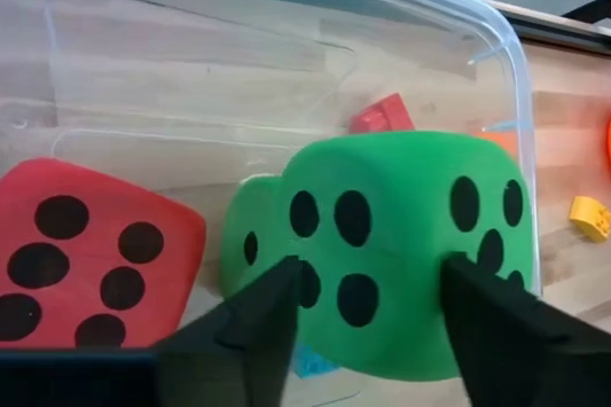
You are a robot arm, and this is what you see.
- Someone behind the camera is looking at the pink die @ (72, 264). Which way should they turn their head to see the green die @ (393, 264), left or right?
- Right.
- If a push sent the pink die @ (72, 264) sliding toward the green die @ (393, 264), which direction would it head from the camera's viewpoint, left or right?
- Right.
